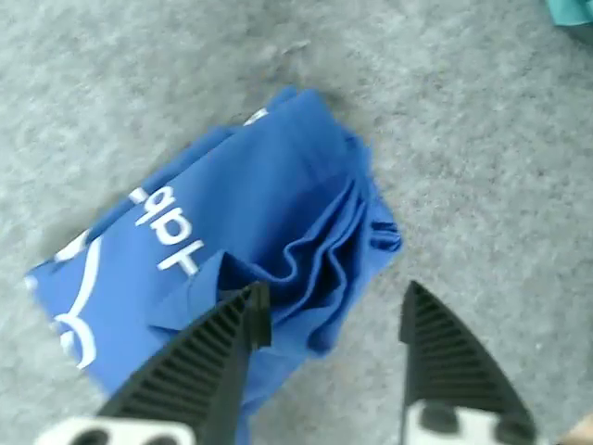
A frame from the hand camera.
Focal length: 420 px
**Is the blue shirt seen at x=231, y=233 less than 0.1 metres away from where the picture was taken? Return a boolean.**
false

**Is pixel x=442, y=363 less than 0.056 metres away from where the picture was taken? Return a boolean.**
false

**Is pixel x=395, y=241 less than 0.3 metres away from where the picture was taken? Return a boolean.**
true

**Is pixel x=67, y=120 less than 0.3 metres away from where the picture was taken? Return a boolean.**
true

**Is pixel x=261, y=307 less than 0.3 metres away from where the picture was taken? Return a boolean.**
true

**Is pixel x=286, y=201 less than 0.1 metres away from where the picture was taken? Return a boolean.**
false

